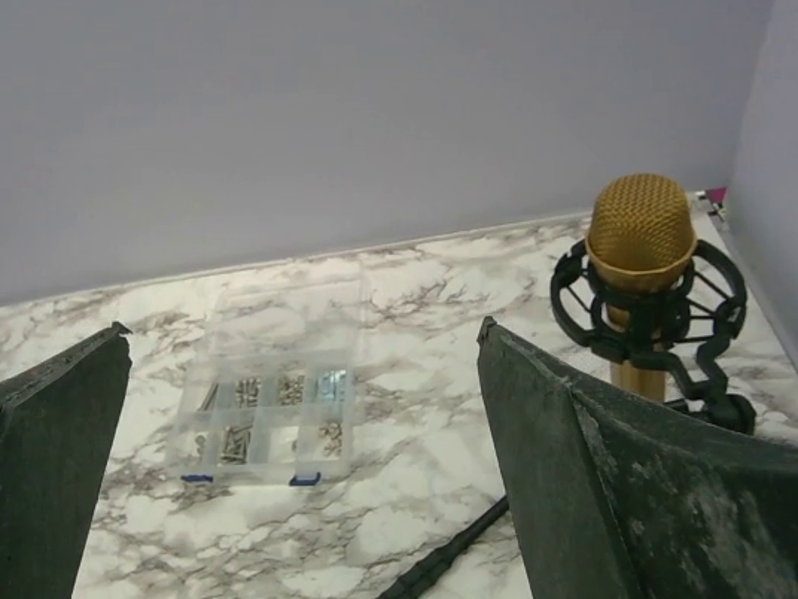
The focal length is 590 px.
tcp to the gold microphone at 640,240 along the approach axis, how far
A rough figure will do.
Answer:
10 cm.
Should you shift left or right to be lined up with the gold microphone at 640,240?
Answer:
Right.
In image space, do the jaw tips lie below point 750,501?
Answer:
No.
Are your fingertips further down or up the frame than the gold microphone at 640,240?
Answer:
Down.
